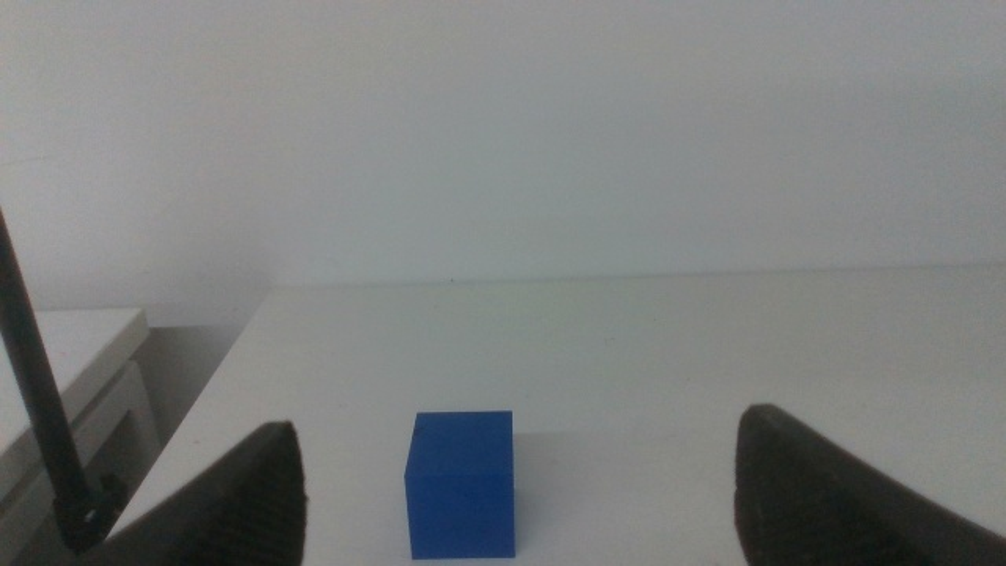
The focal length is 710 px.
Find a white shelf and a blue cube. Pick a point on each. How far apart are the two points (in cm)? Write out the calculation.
White shelf: at (71, 378), depth ≈ 53.1 cm
Blue cube: at (464, 483), depth ≈ 32.0 cm
Gap across the image ≈ 30.3 cm
Depth gap = 53.1 − 32.0 = 21.1 cm
Total distance = √(gap across the image² + depth gap²) = √(30.3² + 21.1²) = 36.9 cm
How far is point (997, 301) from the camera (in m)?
0.582
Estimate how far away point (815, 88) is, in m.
0.588
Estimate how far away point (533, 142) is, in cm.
59.8
